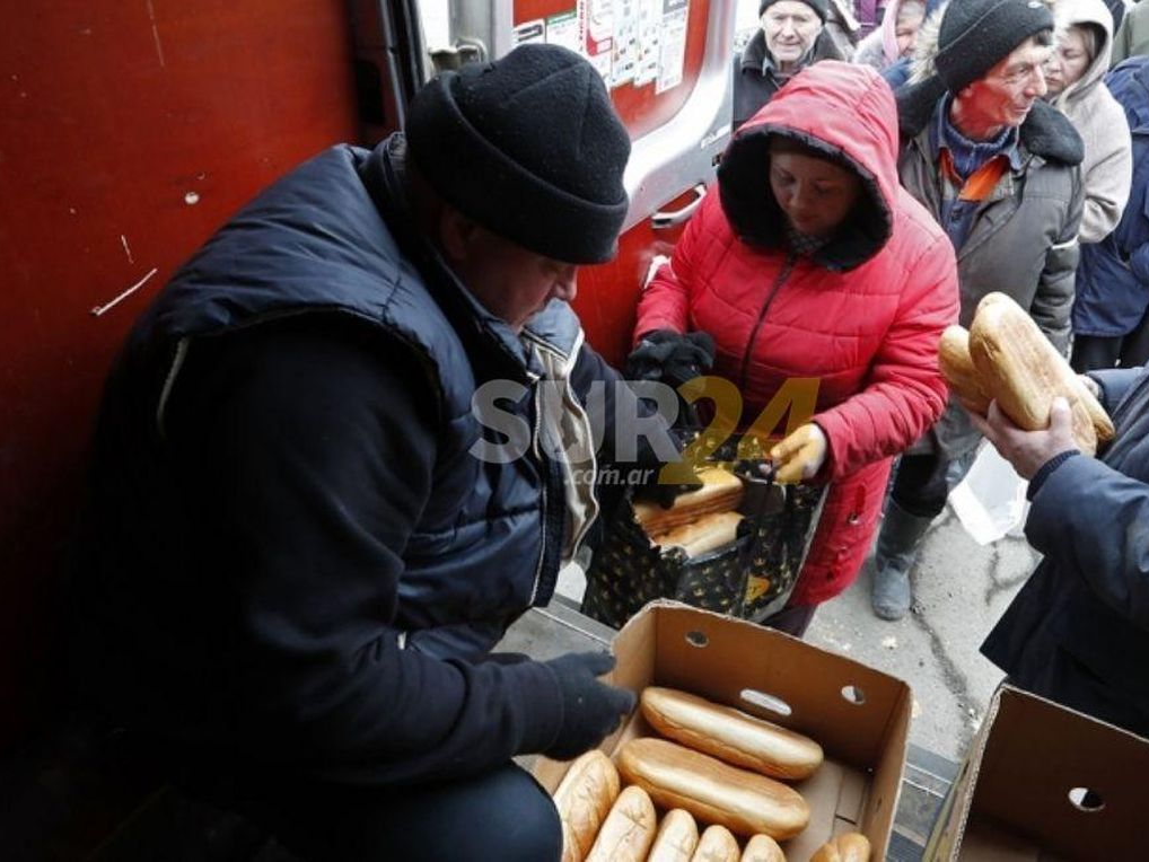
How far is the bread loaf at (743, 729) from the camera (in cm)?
186.0
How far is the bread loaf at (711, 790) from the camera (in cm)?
176.8
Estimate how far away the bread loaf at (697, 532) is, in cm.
199.4
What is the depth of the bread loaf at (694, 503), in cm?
197.9
